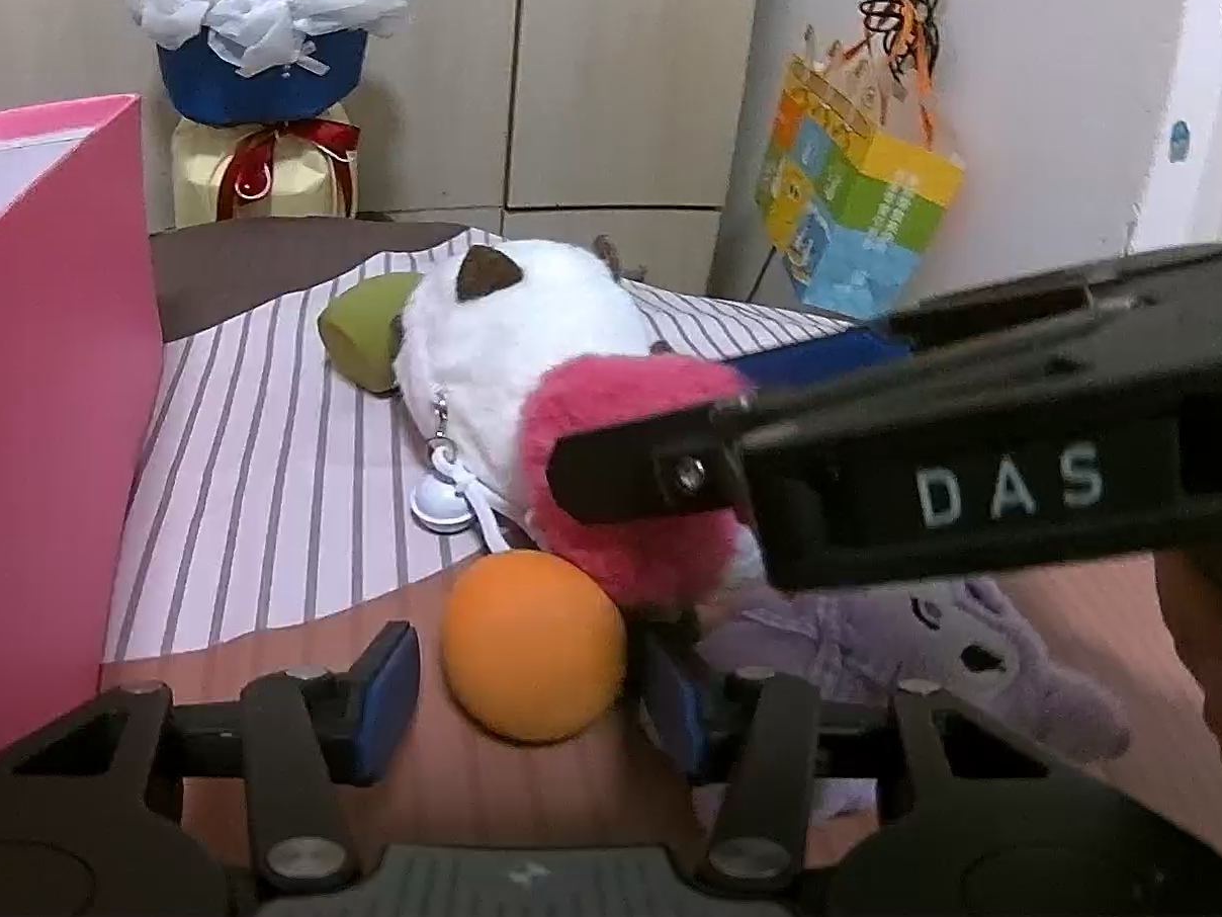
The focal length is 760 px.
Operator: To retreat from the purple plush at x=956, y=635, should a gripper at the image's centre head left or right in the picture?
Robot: Left
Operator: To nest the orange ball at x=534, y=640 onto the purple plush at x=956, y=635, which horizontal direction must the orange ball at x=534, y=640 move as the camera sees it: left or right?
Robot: Right
